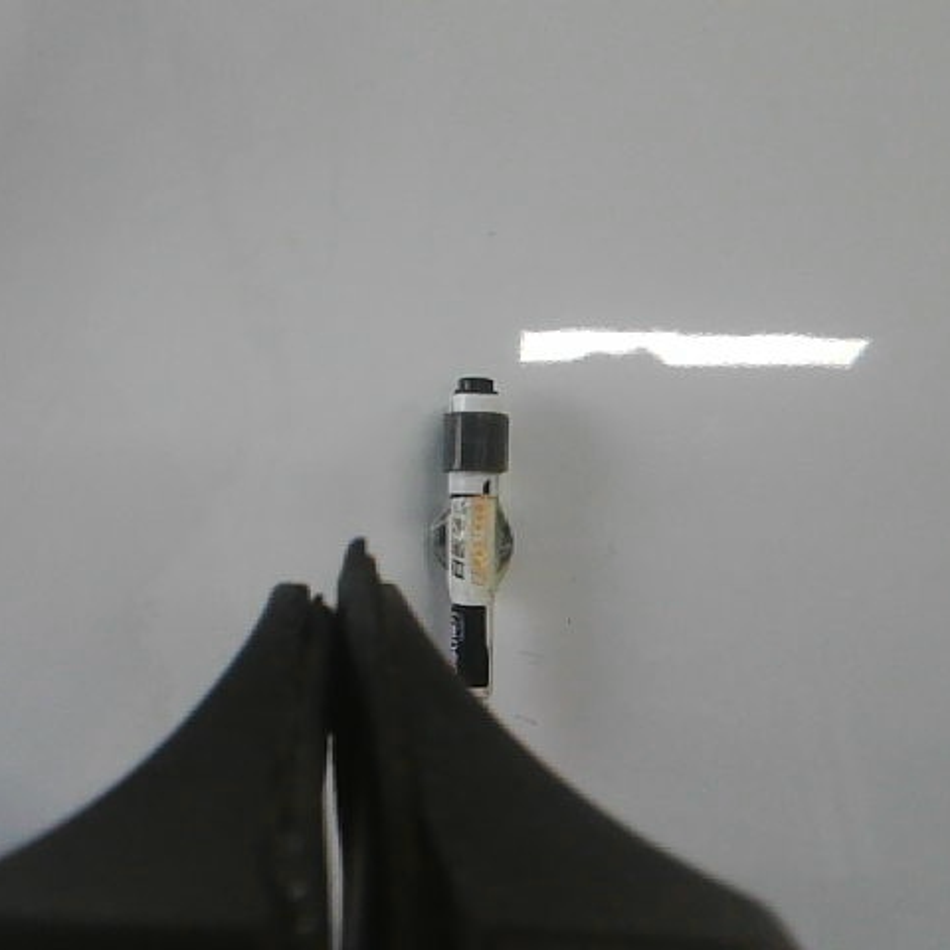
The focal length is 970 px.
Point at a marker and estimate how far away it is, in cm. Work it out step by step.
Position in the image: (472, 535)
Edge pixels: (432, 537), (511, 537)
Size in the image = 511 - 432 = 79 px
True size ~ 2.9 cm
Distance = focal length * true size / size in the image = 970 * 2.9 / 79 = 35.6 cm
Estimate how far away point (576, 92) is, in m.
0.367
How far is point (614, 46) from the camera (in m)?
0.366
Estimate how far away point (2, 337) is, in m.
0.389
